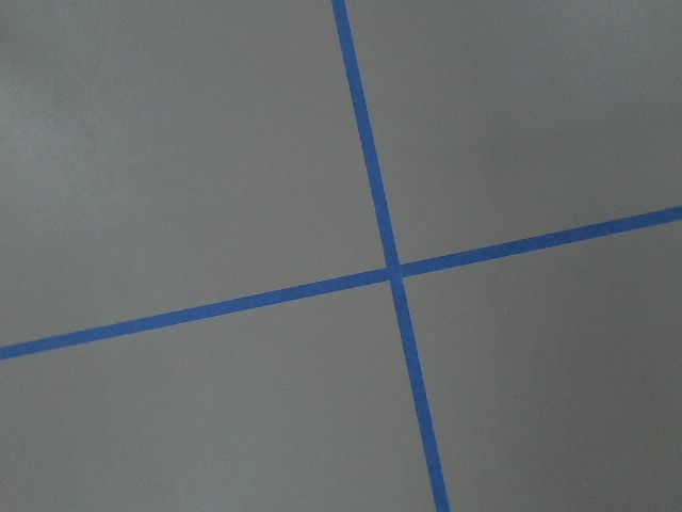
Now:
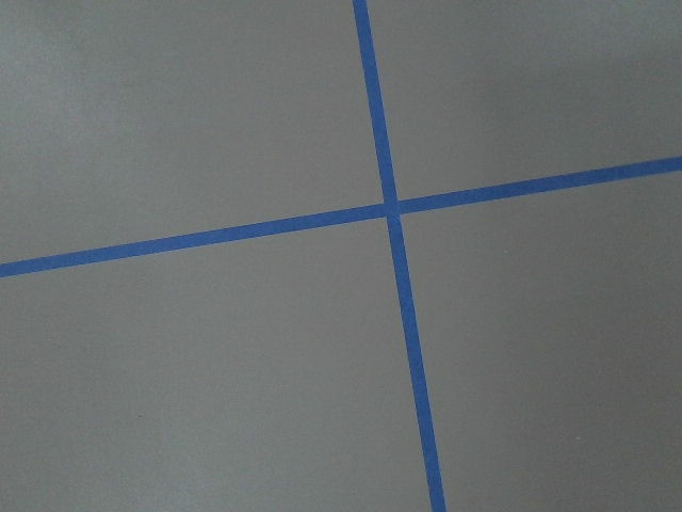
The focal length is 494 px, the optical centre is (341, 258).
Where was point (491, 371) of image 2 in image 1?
[499, 425]
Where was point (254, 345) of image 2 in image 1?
[267, 411]
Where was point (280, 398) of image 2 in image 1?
[296, 462]
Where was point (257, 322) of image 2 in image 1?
[269, 389]
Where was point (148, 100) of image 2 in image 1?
[152, 178]
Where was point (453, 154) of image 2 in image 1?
[450, 217]
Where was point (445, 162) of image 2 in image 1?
[444, 225]
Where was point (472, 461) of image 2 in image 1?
out of view
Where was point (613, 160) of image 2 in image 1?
[603, 216]
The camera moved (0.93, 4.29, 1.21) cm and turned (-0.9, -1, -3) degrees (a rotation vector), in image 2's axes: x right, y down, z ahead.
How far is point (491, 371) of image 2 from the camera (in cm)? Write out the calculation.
In image 1: (499, 425)
Lens distortion: small
With the camera's turn undone = (499, 425) rotated by (0.9, 1, 3) degrees = (499, 426)
Disparity in y = 426 - 371 = 55 px
Pixels from centre = 426 - 258 = 168 px
Depth = (focal length × move down - pixels from centre × move ahead) / disparity = (494 × 4.29 - 168 × 1.21) / 55 = (2119.26 - 203.28) / 55 = 1915.98 / 55 = 34.8 cm
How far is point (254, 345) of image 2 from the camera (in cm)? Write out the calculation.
In image 1: (267, 411)
Lens distortion: small
With the camera's turn undone = (267, 411) rotated by (0.9, 1, 3) degrees = (268, 398)
Disparity in y = 398 - 345 = 53 px
Pixels from centre = 398 - 258 = 140 px
Depth = (focal length × move down - pixels from centre × move ahead) / disparity = (494 × 4.29 - 140 × 1.21) / 53 = (2119.26 - 169.4) / 53 = 1949.86 / 53 = 36.8 cm
